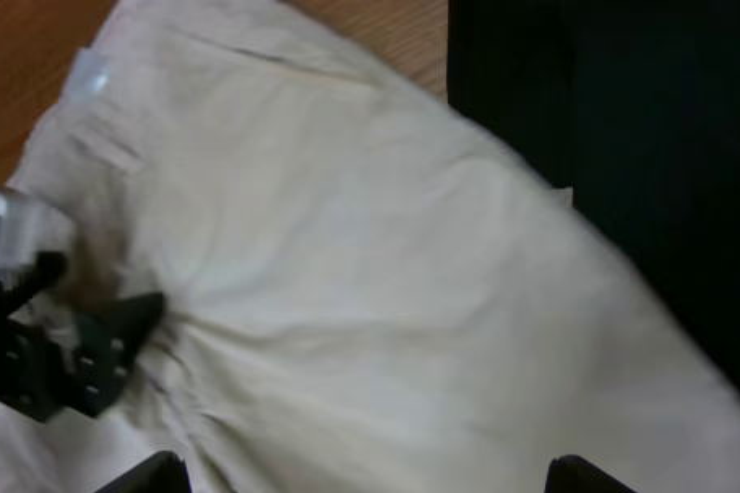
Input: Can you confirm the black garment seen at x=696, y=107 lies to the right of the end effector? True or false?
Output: True
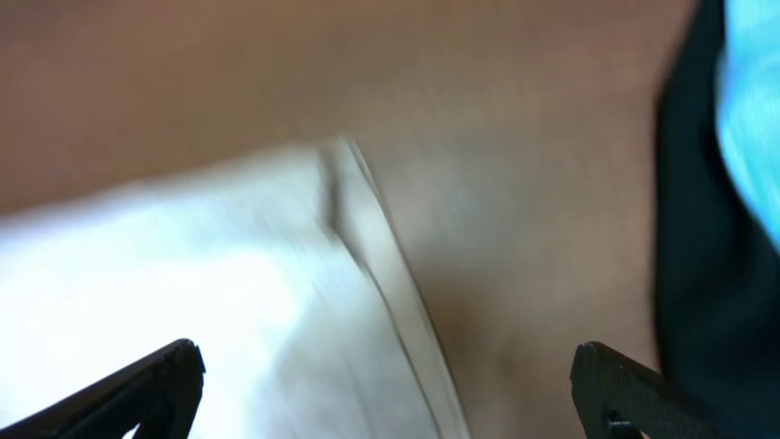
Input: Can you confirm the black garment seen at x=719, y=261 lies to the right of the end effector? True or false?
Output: True
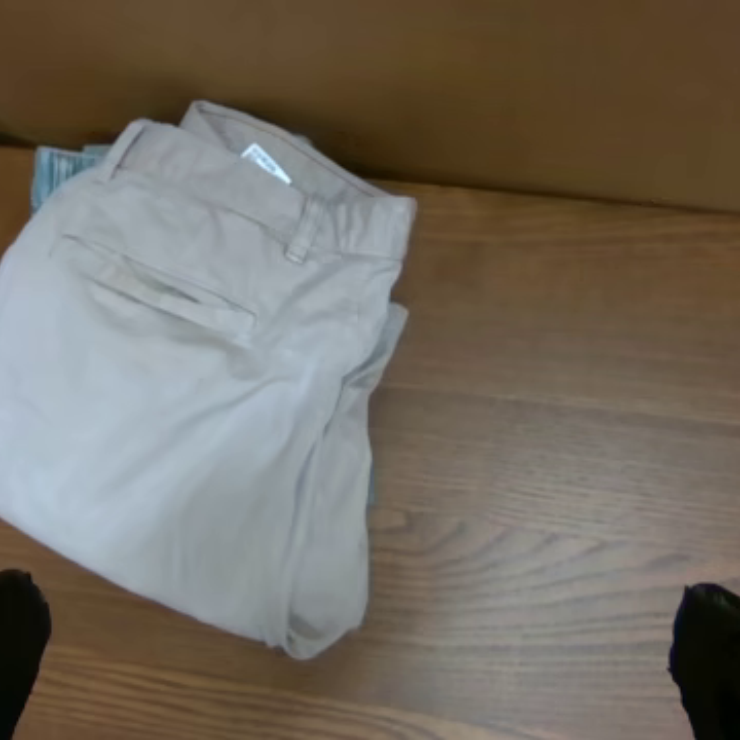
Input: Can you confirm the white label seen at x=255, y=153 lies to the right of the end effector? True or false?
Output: False
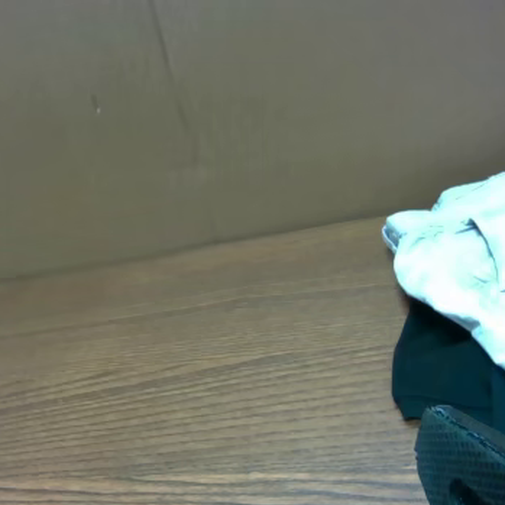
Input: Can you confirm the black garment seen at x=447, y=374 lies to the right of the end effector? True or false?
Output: True
